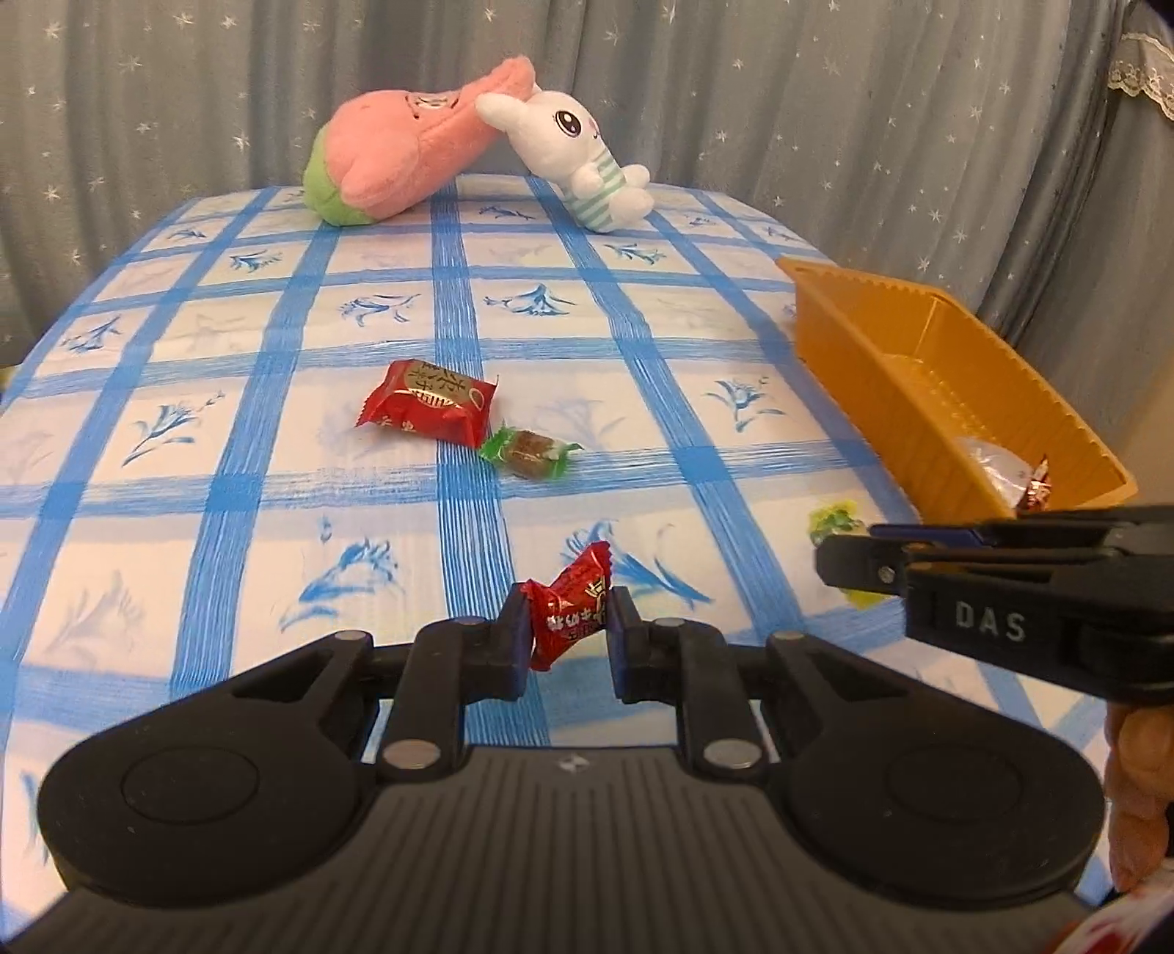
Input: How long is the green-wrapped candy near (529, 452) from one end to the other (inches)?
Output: Estimated 1.6 in.
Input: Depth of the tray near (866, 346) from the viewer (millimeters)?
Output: The depth is 284 mm.
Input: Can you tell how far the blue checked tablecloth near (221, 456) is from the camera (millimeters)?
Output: 241 mm or so.
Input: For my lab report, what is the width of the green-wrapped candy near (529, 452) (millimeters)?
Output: That'd be about 23 mm.
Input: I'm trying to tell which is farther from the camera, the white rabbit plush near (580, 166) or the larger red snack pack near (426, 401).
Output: That's the white rabbit plush.
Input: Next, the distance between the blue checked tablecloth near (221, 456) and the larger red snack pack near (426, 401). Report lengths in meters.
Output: Straight line: 0.115 m.
